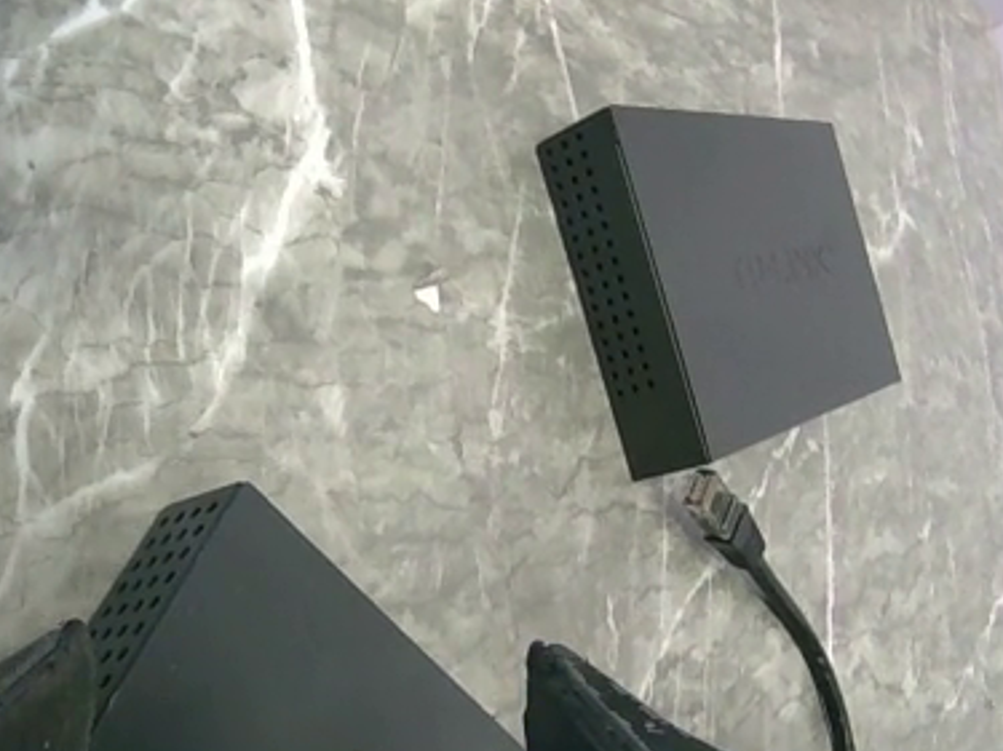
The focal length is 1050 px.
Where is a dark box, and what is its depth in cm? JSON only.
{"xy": [712, 236], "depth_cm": 30.2}
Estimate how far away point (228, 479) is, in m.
0.20
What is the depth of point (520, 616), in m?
0.26
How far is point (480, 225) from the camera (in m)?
0.27
